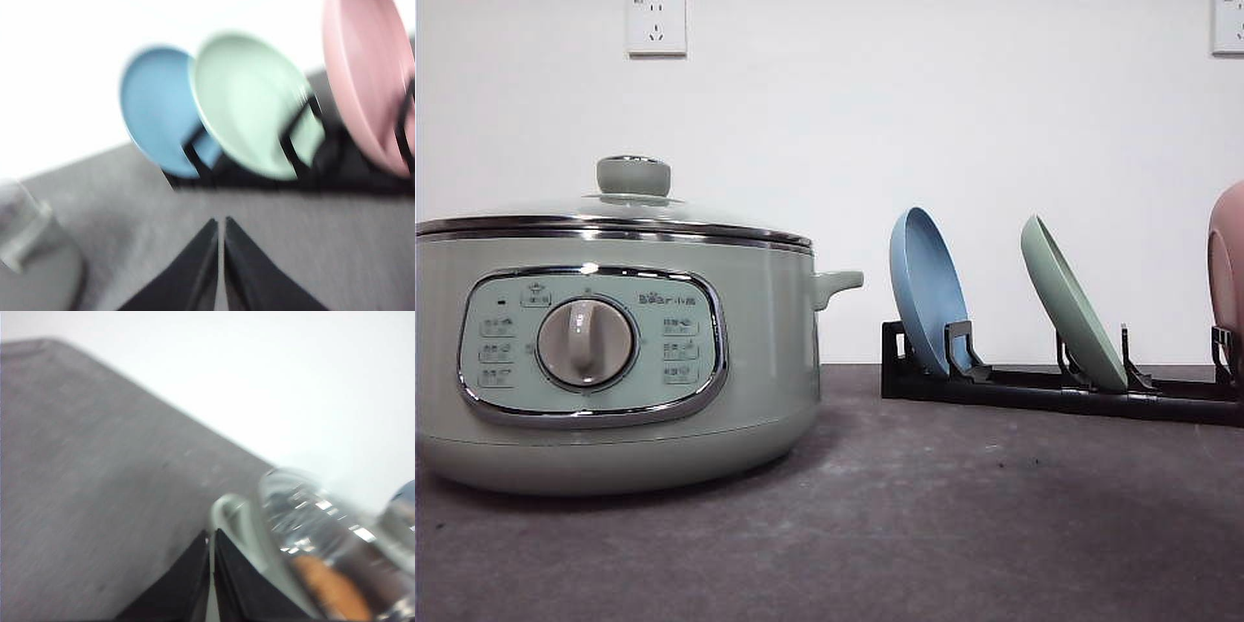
In this image, the green plate at (255,105) is behind the point at (390,168) by roughly 14 cm.
In this image, the point at (78,198) is behind the rack at (362,168) by roughly 32 cm.
In this image, the point at (98,160) is behind the point at (230,197) by roughly 36 cm.
Relative to the camera, the point at (340,224) sits at a depth of 32 cm.
For the point at (381,26) versus the point at (165,79), the deeper object is the point at (165,79).
The point at (230,197) and the green plate at (255,105) sit about 13 cm from each other.
